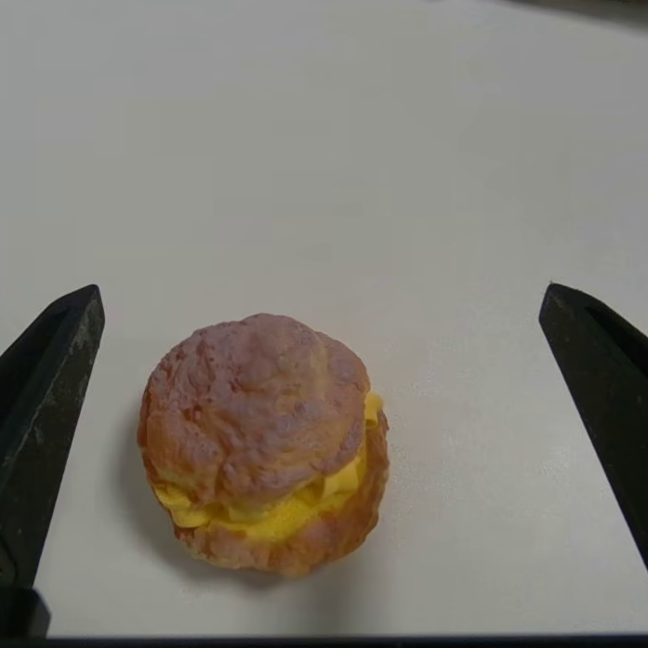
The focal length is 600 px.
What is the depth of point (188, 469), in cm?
15.6
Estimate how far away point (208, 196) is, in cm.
25.6
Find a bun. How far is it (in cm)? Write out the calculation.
Pixel: (261, 442)
Edge pixels: (247, 567), (280, 316)
Span in pixels = √((280 - 247)² + (567 - 316)²) = 253 px
Actual span ≈ 7.0 cm
Distance from the camera = focal length · actual span / span in pixels = 600 · 7.0 / 253 = 16.6 cm
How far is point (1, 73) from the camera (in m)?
0.29
